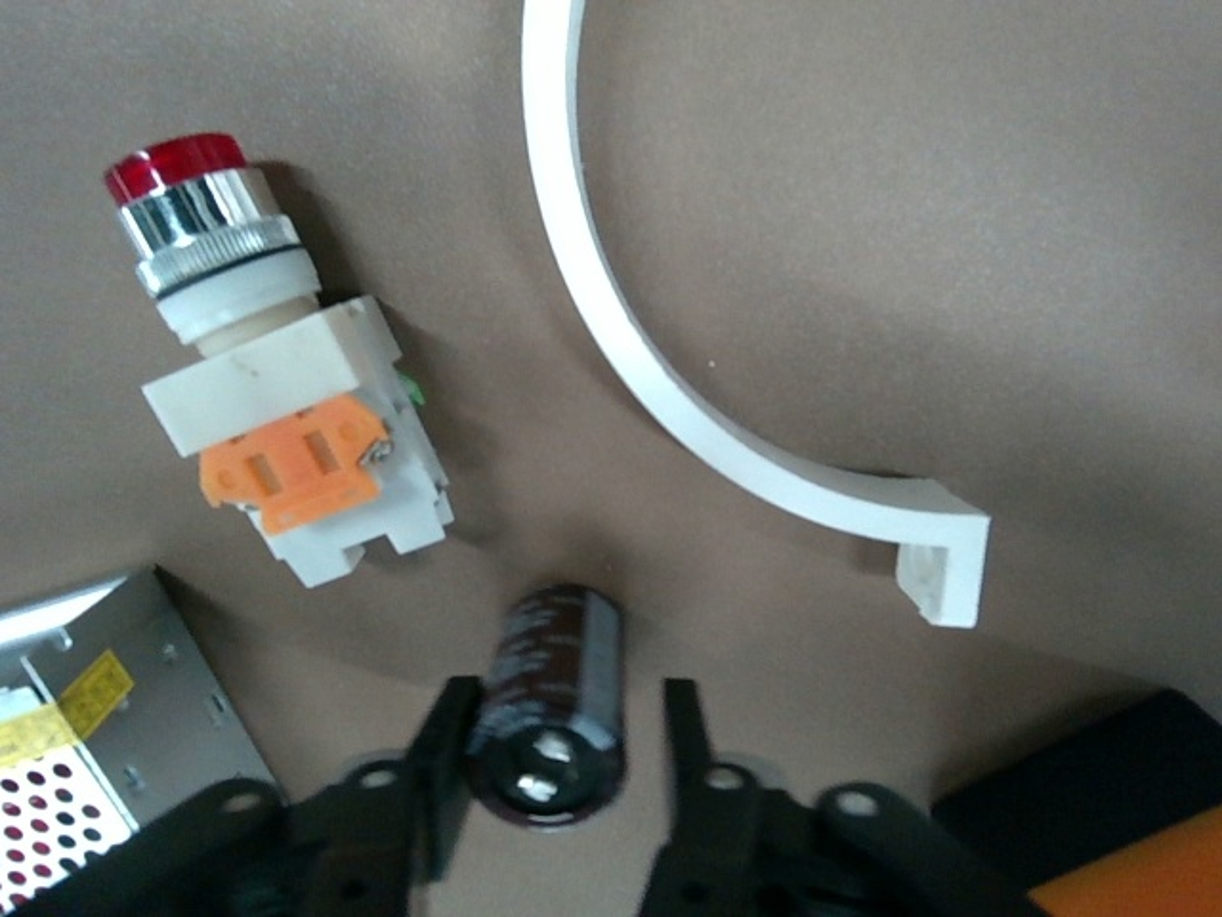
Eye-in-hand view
Give me the width of the capacitor located at column 545, row 749, please. Give it in cm. 2.6cm.
Find the depth of the capacitor located at column 545, row 749. Give it in cm. 13.2cm.
